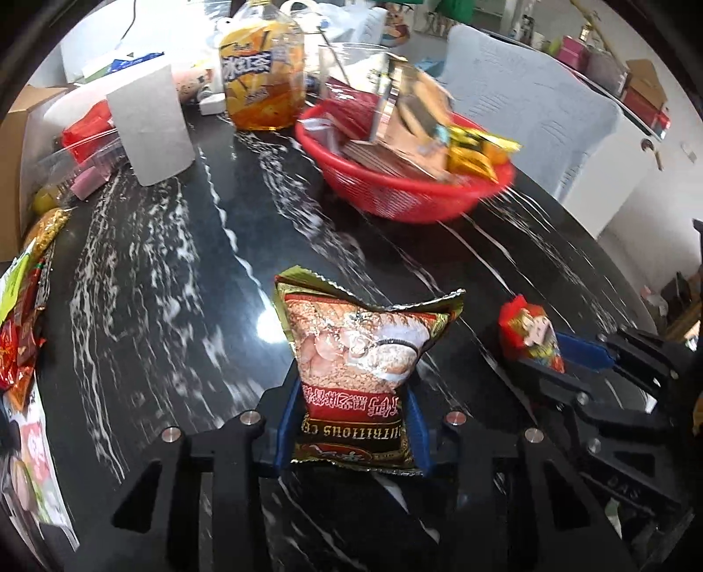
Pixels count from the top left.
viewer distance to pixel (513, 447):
6 cm.
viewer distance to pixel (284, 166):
24 cm.
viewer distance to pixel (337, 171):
16 cm.
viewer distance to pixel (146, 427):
11 cm.
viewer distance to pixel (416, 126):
14 cm.
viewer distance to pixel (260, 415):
8 cm.
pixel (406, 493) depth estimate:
11 cm.
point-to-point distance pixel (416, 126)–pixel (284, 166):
14 cm.
